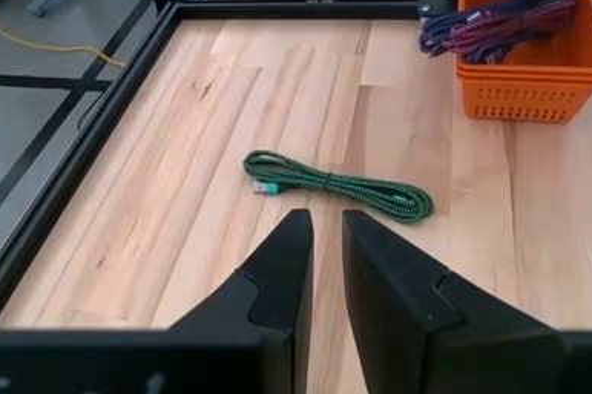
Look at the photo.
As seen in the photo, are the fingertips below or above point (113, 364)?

above

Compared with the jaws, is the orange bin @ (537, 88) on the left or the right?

right

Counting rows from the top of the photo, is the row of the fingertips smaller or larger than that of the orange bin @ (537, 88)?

larger

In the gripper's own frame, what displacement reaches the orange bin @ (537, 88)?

right 19.6 cm; down 3.6 cm; forward 30.3 cm

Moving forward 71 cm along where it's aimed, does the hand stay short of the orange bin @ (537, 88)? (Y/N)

N

